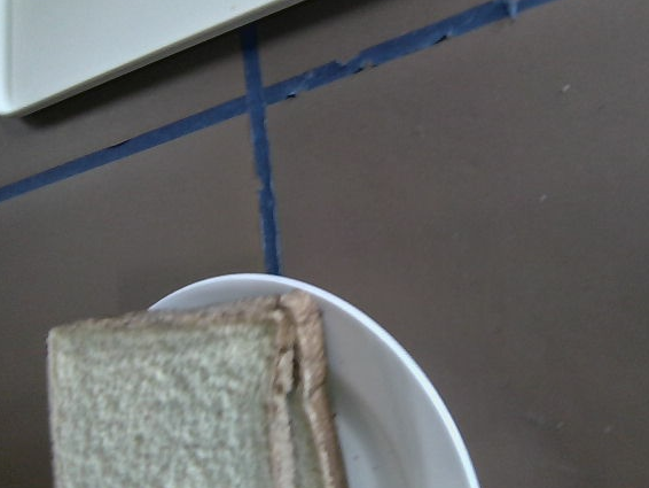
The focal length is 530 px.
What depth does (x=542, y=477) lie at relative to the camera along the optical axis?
199mm

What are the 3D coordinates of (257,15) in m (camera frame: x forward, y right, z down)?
(0.274, -0.035, -0.118)

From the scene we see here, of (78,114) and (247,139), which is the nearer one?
(247,139)

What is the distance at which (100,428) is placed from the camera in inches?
8.37

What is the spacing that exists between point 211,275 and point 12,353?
16.4cm

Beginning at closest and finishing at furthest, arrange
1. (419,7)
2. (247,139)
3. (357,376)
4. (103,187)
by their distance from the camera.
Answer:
(357,376)
(419,7)
(247,139)
(103,187)

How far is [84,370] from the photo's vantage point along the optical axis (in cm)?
21.8

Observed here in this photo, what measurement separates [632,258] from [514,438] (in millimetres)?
81

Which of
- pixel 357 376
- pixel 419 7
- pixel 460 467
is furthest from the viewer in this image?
pixel 419 7

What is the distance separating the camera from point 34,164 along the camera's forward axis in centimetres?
35.6

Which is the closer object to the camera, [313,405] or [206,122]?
[313,405]

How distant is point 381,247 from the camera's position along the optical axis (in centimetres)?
24.0

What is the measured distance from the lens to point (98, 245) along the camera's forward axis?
1.047 ft

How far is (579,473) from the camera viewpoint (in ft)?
0.636

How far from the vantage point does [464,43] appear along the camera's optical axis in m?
0.235

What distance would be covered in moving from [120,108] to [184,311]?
17.8cm

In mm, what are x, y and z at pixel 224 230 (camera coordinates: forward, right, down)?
(280, -53, -7)

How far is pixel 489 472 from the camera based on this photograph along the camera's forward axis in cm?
20.7

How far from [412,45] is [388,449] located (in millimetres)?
177

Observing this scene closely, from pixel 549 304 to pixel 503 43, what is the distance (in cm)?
11.2

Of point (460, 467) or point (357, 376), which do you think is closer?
point (460, 467)

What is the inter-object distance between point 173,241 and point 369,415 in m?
0.147

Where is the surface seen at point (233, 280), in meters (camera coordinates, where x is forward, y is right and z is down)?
(0.231, -0.040, 0.016)
